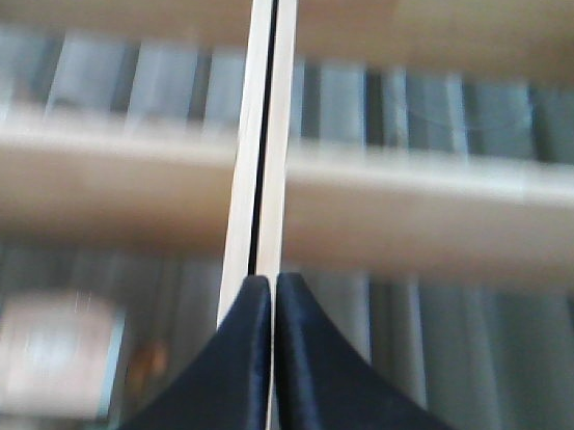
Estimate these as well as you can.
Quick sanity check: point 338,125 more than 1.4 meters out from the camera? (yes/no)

no

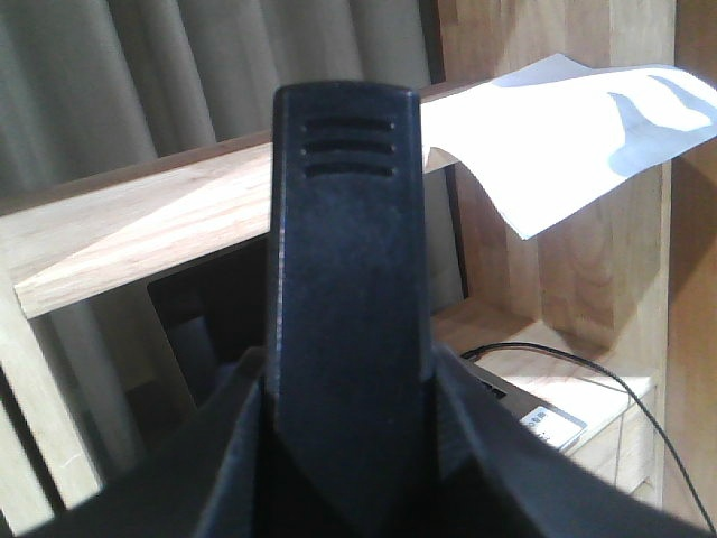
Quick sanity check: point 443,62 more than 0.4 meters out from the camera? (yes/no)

yes

